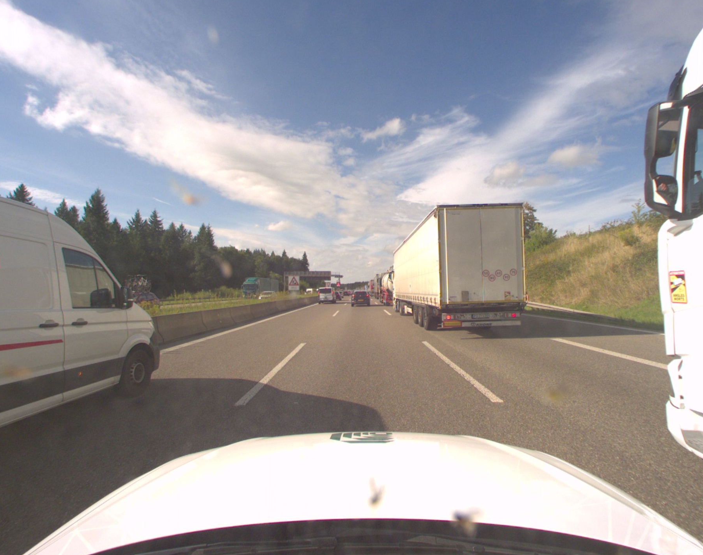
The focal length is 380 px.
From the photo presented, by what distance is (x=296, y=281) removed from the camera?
43.0 metres

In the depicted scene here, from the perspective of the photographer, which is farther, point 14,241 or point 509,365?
point 509,365

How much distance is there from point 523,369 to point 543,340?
4.15 meters

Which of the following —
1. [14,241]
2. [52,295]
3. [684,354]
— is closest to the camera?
[684,354]

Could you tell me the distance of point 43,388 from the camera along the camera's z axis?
3.97 m

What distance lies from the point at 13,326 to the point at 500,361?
7636mm

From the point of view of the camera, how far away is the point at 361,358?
839 centimetres

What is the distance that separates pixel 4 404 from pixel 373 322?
15.2 meters

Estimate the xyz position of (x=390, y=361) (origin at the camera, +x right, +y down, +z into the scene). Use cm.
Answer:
(84, 176, 795)

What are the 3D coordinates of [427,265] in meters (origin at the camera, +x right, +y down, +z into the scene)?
(2.59, -0.41, 12.79)

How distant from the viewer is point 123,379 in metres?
5.30

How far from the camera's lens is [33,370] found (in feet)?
12.8

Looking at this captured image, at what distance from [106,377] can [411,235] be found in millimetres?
13232

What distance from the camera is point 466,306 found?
11209 millimetres

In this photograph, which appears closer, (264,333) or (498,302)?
(498,302)

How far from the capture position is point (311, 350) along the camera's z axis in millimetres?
9762

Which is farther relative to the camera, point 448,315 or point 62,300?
point 448,315

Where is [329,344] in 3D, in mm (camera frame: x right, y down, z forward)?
(-601, 1877, 10760)

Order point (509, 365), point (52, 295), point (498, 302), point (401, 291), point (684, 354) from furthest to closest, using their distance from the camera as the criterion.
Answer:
1. point (401, 291)
2. point (498, 302)
3. point (509, 365)
4. point (52, 295)
5. point (684, 354)

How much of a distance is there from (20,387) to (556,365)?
8083 mm

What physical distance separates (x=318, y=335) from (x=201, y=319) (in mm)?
5758

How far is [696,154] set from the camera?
2822 millimetres

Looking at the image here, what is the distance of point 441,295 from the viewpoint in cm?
1121
